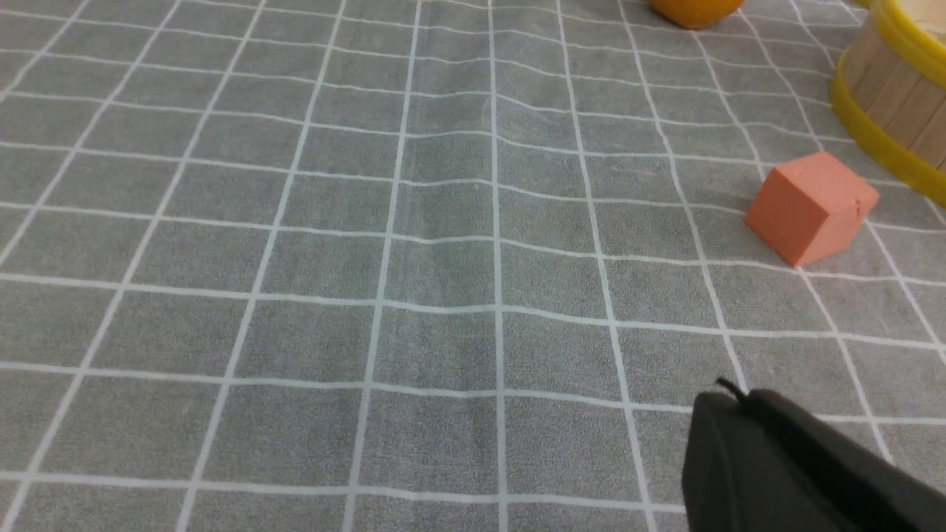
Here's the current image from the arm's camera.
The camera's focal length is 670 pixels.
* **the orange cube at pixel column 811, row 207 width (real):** 2.1 in.
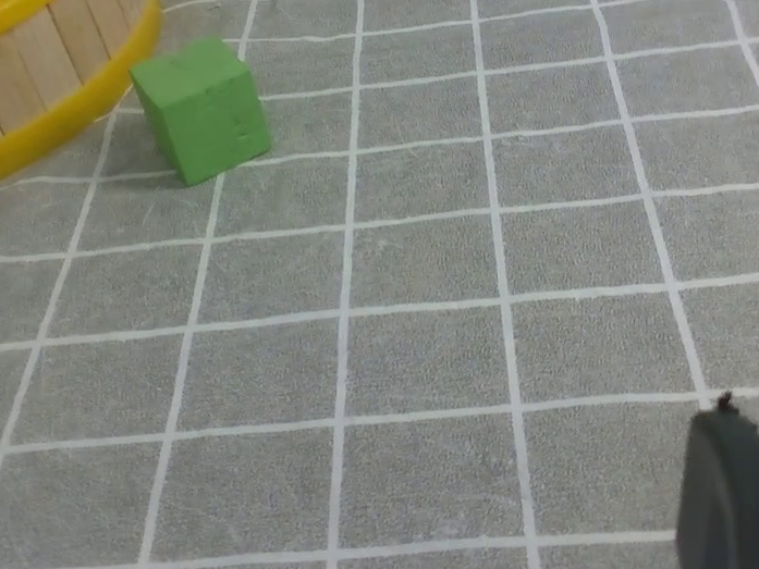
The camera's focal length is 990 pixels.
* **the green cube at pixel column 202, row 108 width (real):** 1.6 in.
